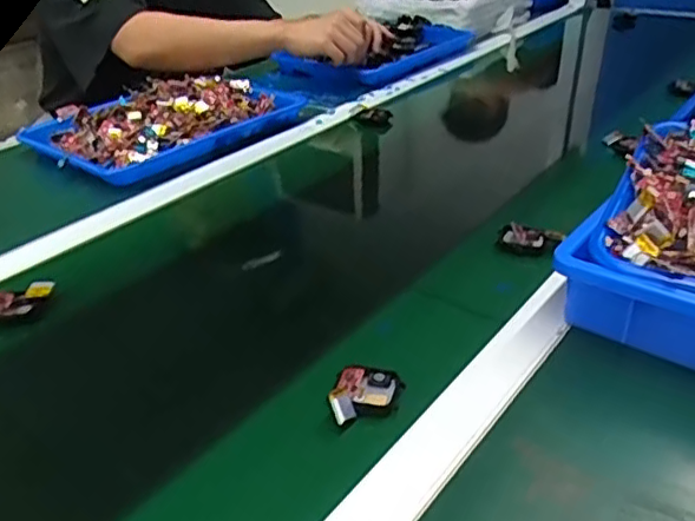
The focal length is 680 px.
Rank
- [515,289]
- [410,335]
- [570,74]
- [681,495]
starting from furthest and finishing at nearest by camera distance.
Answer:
[570,74]
[515,289]
[410,335]
[681,495]

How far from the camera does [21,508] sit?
126.6cm

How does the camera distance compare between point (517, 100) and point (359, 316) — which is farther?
point (359, 316)

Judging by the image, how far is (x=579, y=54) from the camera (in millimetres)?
1597

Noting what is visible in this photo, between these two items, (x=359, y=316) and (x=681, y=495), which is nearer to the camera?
(x=681, y=495)

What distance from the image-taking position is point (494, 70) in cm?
140.0

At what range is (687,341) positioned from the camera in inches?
17.99

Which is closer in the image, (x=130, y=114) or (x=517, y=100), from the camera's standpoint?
(x=130, y=114)

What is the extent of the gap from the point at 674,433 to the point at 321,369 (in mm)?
233

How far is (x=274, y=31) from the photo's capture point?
1.024 meters

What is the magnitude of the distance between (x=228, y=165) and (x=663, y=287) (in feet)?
1.720

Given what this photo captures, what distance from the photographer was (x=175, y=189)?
29.25 inches

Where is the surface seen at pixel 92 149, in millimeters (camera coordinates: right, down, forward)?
(-312, -136, 822)

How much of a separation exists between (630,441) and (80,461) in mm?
1272

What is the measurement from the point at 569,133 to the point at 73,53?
47.90 inches

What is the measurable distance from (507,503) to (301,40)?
2.600 feet

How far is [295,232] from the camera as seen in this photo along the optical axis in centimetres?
216.6

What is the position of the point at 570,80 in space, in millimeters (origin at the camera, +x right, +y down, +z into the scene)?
(538, -434, 1635)

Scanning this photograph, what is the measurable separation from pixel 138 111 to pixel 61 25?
11.71 inches

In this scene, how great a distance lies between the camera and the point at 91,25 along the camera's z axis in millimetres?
1031

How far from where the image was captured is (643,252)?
1.557 ft

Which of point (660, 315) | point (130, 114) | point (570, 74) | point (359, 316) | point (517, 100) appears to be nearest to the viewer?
point (660, 315)

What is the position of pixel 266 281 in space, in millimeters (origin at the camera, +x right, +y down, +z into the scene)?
(-254, 64, 2100)
